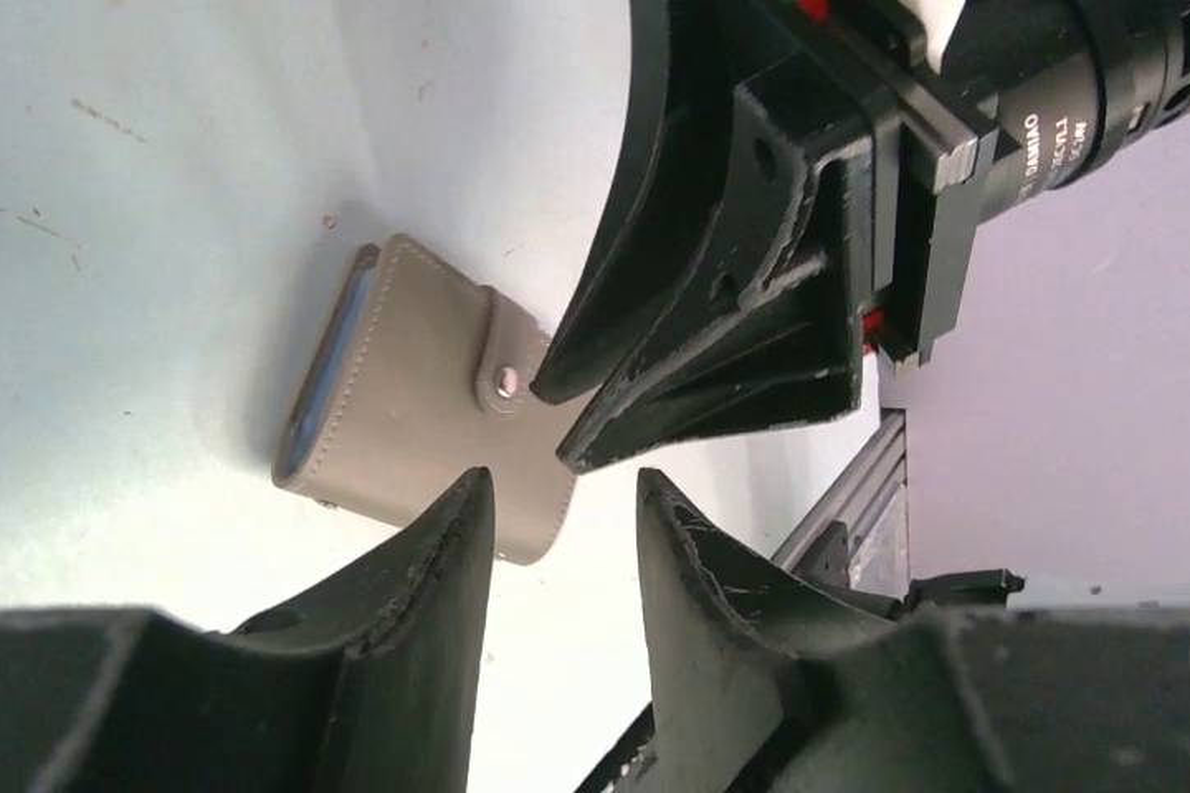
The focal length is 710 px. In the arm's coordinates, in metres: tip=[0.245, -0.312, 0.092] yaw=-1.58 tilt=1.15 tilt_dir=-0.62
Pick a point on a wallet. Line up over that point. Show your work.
Wallet: pixel (418, 408)
Spot straight below the gripper: (363, 460)
Gap right in the picture ≈ 0.019 m
Gap up in the picture ≈ 0.013 m
Picture right, in the arm's axes = (cos(yaw), sin(yaw)) = (cos(-1.58), sin(-1.58)) = (-0.009, -1.000)
Picture up, in the arm's axes = (-sin(yaw), cos(yaw)) = (1.000, -0.009)
Move = gap right × picture right + gap up × picture up = 0.019 × (-0.009, -1.000) + 0.013 × (1.000, -0.009) = (0.013, -0.019) m
Target = tip + move = (0.245, -0.312) + (0.013, -0.019) = (0.258, -0.331) m
Length of the move = √(0.013² + (-0.019)²) = 0.023 m
Already lined up (within 0.02 m)? 0.023 ≥ 0.02, so no
